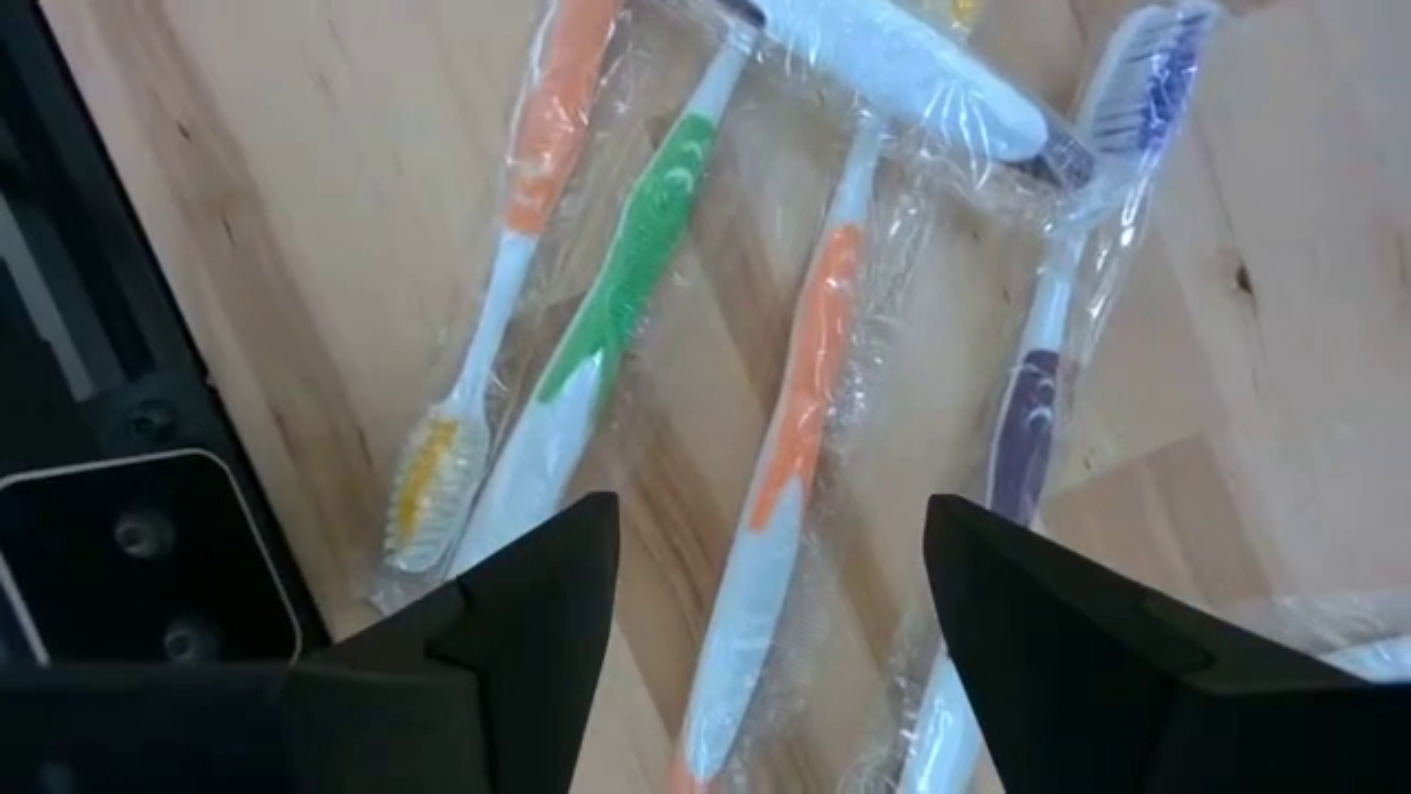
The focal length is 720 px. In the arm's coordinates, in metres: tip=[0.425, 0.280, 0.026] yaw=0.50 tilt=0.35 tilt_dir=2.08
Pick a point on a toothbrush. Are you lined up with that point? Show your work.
Toothbrush: at (772, 519)
Where the gripper would land: (761, 493)
Offset right in the image ≈ 0.002 m
Offset up in the image ≈ -0.005 m
Image right, in the arm's axes = (cos(yaw), sin(yaw)) = (cos(0.50), sin(0.50)) = (0.878, 0.479)
Image up, in the arm's axes = (-sin(yaw), cos(yaw)) = (-0.479, 0.878)
Move = offset right × image right + offset up × image up = 0.002 × (0.878, 0.479) + (-0.005) × (-0.479, 0.878) = (0.004, -0.003) m
New position = tip + move = (0.425, 0.280) + (0.004, -0.003) = (0.429, 0.277) m
Distance to move = √(0.004² + (-0.003)²) = 0.005 m
Lined up (within 0.02 m)? 0.005 < 0.02, so yes
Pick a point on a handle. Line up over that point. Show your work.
Handle: at (552, 129)
Where the gripper would land: (761, 493)
Offset right in the image ≈ -0.040 m
Offset up in the image ≈ 0.071 m
Image right, in the arm's axes = (cos(yaw), sin(yaw)) = (cos(0.50), sin(0.50)) = (0.878, 0.479)
Image up, in the arm's axes = (-sin(yaw), cos(yaw)) = (-0.479, 0.878)
Move = offset right × image right + offset up × image up = -0.040 × (0.878, 0.479) + 0.071 × (-0.479, 0.878) = (-0.069, 0.043) m
New position = tip + move = (0.425, 0.280) + (-0.069, 0.043) = (0.356, 0.323) m
Distance to move = √((-0.069)² + 0.043²) = 0.081 m
Lined up already (within 0.02 m)? 0.081 ≥ 0.02, so no
